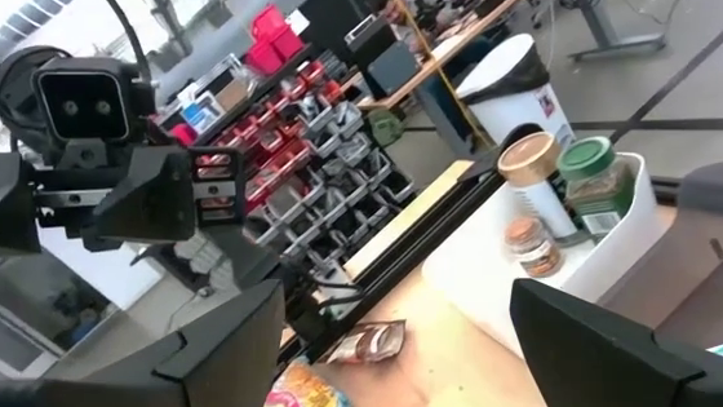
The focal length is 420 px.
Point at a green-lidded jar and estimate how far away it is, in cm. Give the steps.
Position in the image: (595, 173)
Edge pixels: (569, 145), (623, 216)
Size in the image = √((623 − 569)² + (216 − 145)²) = 89 px
Physical size ≈ 7.6 cm
Distance = focal length × physical size ÷ size in the image = 420 × 7.6 ÷ 89 = 35.9 cm
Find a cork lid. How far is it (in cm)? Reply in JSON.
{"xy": [527, 162], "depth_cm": 39.7}
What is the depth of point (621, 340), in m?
0.069
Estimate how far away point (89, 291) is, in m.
4.696
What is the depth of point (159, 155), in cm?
24.6
